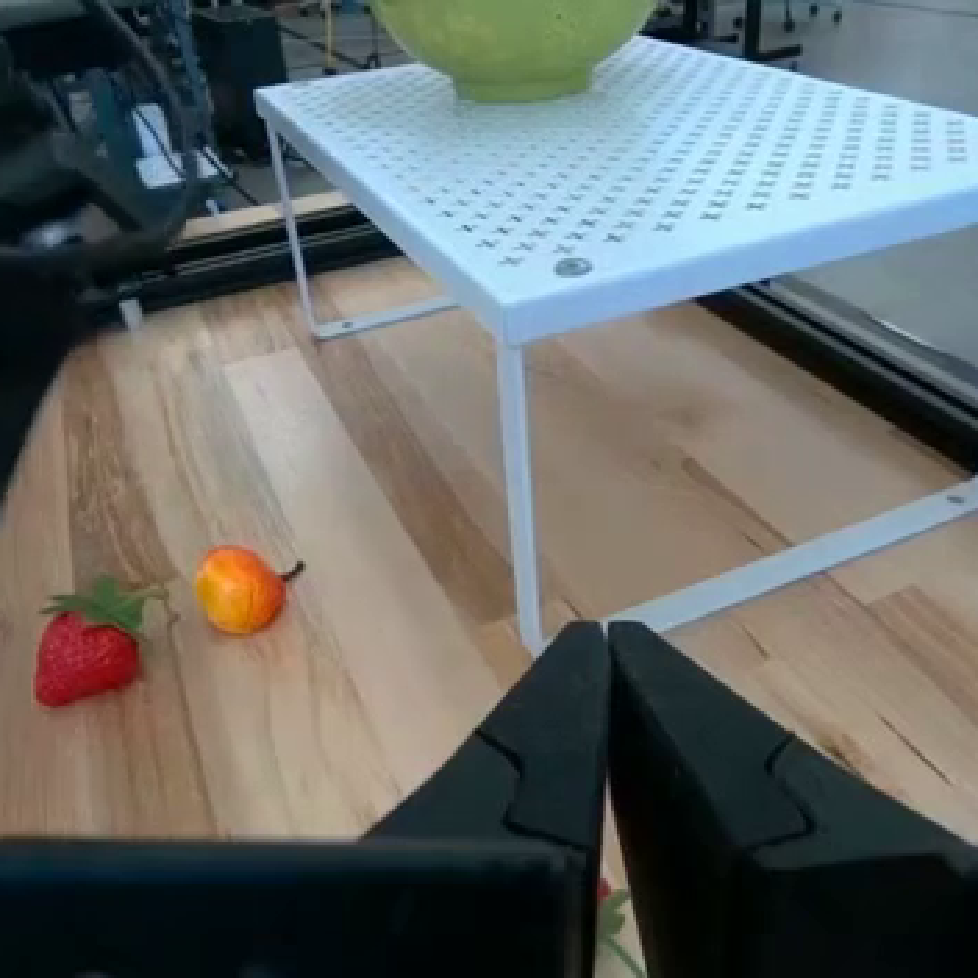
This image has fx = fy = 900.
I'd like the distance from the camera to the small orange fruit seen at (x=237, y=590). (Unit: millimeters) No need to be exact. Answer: 325 mm, roughly.
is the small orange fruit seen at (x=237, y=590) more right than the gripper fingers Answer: no
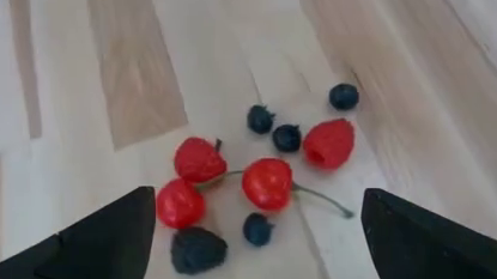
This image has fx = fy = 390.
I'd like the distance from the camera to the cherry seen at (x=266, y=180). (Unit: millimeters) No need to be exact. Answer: 182 mm, roughly.
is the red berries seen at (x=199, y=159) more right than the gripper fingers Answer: no
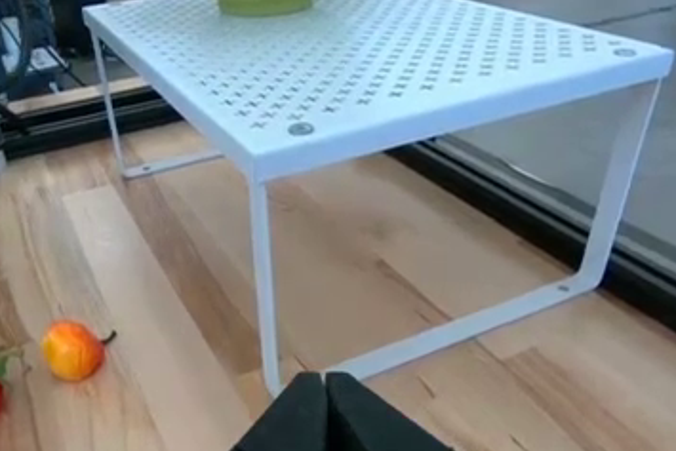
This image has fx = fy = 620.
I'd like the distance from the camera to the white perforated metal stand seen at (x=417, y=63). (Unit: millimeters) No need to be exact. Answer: 300 mm, roughly.
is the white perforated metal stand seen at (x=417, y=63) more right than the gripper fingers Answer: yes
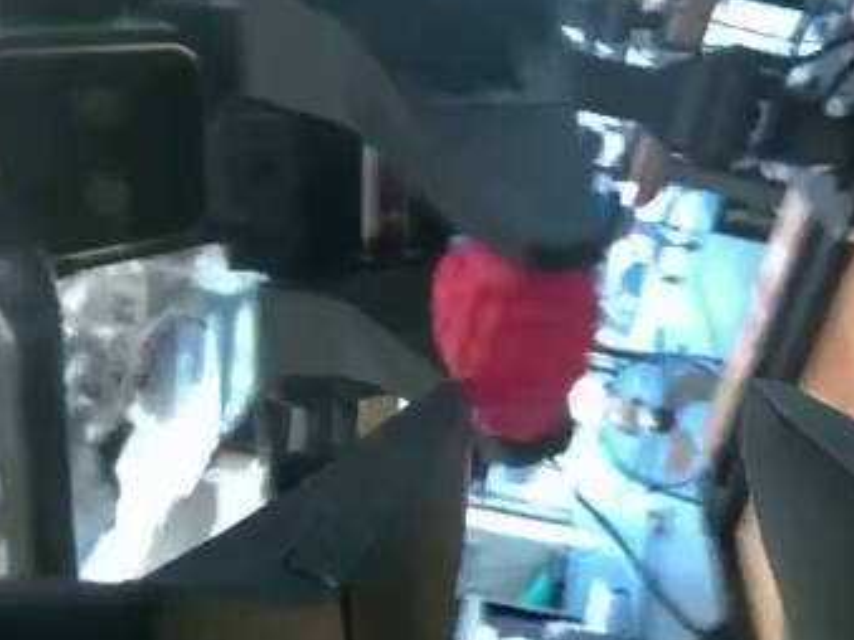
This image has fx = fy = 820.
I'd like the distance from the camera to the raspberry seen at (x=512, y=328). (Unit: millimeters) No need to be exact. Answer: 102 mm, roughly.
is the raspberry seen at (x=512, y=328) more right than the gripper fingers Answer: no
